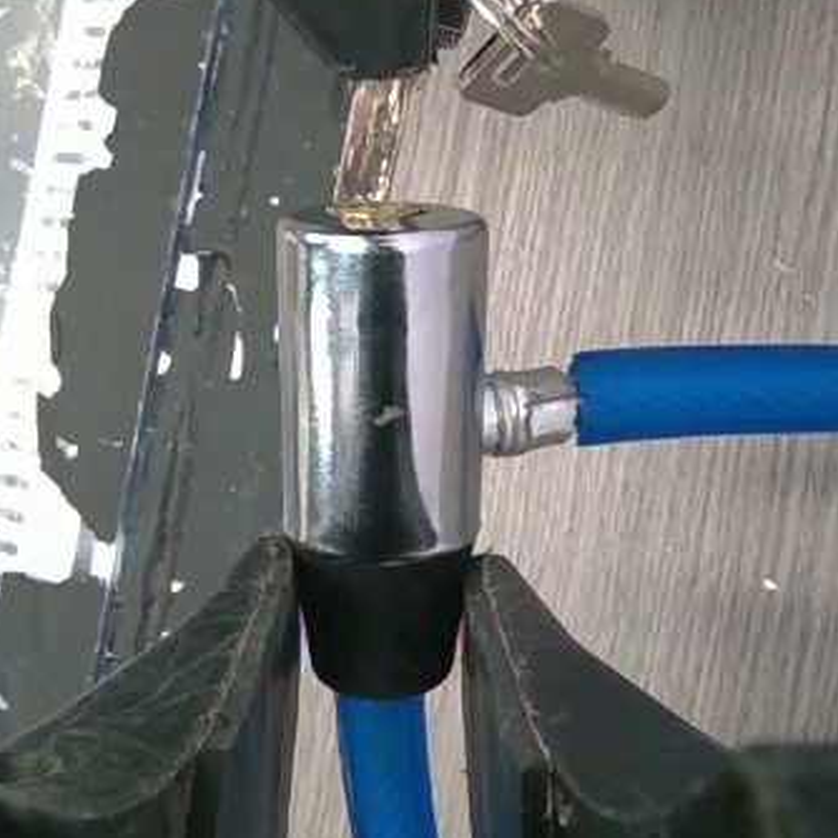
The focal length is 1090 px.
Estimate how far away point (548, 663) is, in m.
0.10
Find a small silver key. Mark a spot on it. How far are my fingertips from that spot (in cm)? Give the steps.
Where the fingertips would meet: pixel (382, 578), depth ≈ 14.9 cm
Small silver key: pixel (520, 76), depth ≈ 13.7 cm
Ahead = object depth - fingertip depth = 13.7 - 14.9 = -1.2 cm
Right of the fingertips ≈ 1.8 cm
Down from the fingertips ≈ -6.5 cm
Total distance = sqrt(ahead^2 + right^2 + down^2) = sqrt((-1.2)^2 + 1.8^2 + (-6.5)^2) = 6.9 cm
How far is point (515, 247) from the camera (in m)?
0.30
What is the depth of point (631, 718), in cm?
8.8
